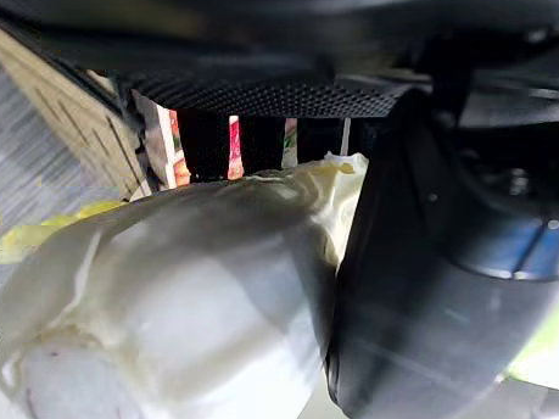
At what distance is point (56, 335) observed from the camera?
0.210 ft

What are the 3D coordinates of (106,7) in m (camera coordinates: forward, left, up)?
(0.050, 0.022, 0.026)

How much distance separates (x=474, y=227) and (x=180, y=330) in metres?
0.048

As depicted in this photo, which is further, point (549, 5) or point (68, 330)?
point (68, 330)

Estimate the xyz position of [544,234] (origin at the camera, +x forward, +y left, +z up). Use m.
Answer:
(0.043, -0.032, -0.003)

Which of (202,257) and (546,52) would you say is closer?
(546,52)

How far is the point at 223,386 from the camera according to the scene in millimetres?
62

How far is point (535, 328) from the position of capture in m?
0.053

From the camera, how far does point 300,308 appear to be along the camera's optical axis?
71mm

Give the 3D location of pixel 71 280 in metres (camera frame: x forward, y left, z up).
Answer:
(0.067, 0.037, -0.013)

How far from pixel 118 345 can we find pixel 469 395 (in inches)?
2.42

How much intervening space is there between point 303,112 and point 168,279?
4.5 centimetres

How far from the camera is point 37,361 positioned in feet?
0.213

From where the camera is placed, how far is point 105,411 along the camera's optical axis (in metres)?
0.062

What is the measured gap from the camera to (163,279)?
65 millimetres

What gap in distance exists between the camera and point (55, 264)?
70 mm

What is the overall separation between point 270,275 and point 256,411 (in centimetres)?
2.4

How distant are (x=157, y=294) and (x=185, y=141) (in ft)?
0.215

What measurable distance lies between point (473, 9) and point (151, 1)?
39 mm

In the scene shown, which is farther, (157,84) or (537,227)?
(157,84)

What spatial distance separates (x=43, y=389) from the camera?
0.065 m
